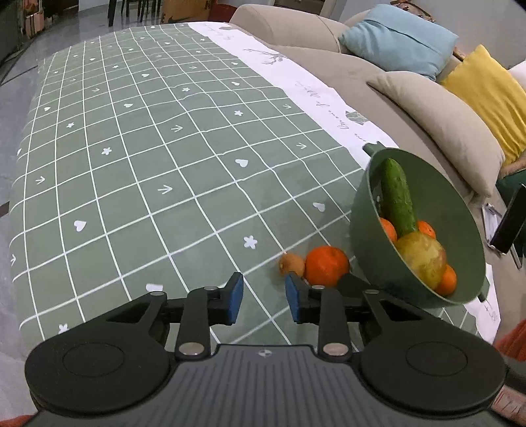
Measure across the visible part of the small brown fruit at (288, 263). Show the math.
Real size ≈ 2.3 cm
Opposite edges: (279, 262), (304, 265)
Size in pixels = √((304 − 279)² + (265 − 262)²) = 25 px
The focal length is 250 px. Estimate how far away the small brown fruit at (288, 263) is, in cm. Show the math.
Distance from the camera = focal length × real size ÷ size in pixels = 250 × 2.3 ÷ 25 = 23.0 cm
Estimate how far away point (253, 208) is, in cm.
25.7
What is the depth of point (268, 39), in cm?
66.2
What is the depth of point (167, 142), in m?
0.280
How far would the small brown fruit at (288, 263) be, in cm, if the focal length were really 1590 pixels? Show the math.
Distance from the camera = focal length × real size ÷ size in pixels = 1590 × 2.3 ÷ 25 = 146.3 cm
